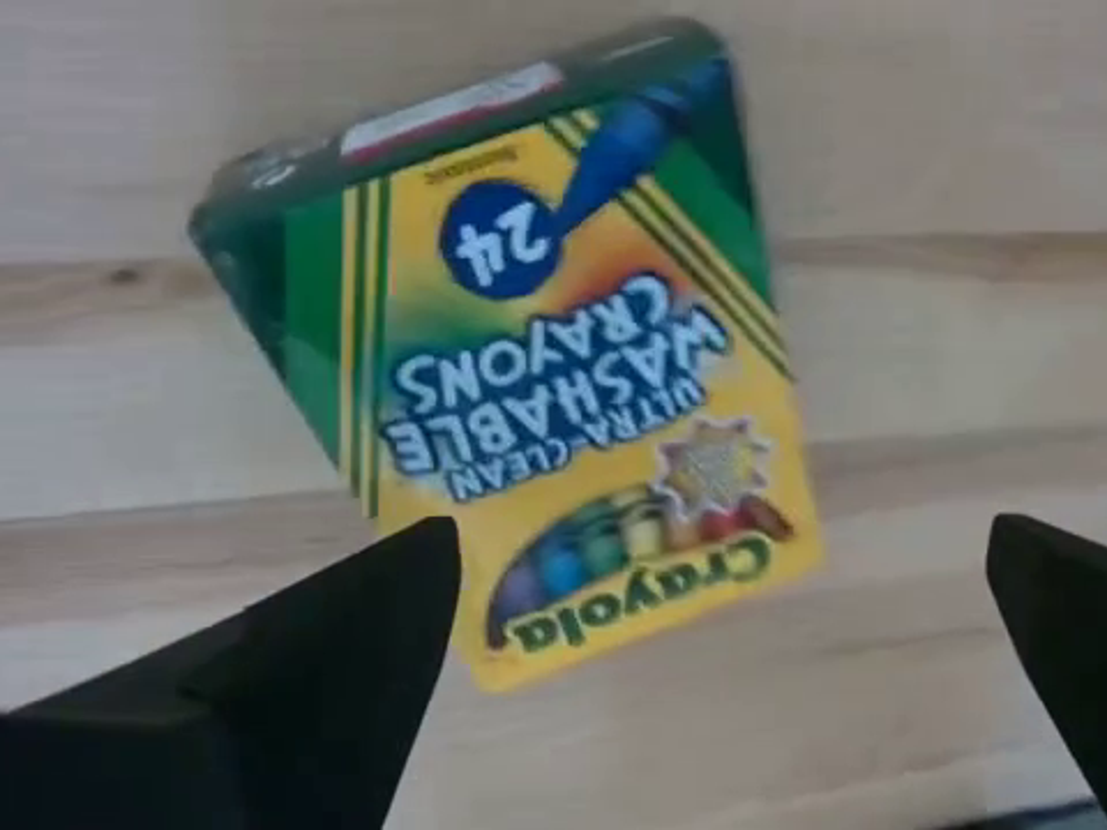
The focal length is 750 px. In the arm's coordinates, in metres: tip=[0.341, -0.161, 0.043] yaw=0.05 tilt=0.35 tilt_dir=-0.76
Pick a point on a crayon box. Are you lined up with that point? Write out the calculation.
Crayon box: at (487, 257)
Spot straight below the gripper: (691, 467)
Error right in the picture ≈ -0.029 m
Error up in the picture ≈ 0.041 m
Picture right, in the arm's axes = (cos(yaw), sin(yaw)) = (cos(0.05), sin(0.05)) = (0.999, 0.050)
Picture up, in the arm's axes = (-sin(yaw), cos(yaw)) = (-0.050, 0.999)
Move = error right × picture right + error up × picture up = -0.029 × (0.999, 0.050) + 0.041 × (-0.050, 0.999) = (-0.031, 0.040) m
Goal = tip + move = (0.341, -0.161) + (-0.031, 0.040) = (0.310, -0.121) m
Length of the move = √((-0.031)² + 0.040²) = 0.051 m
Lined up (within 0.02 m)? 0.051 ≥ 0.02, so no
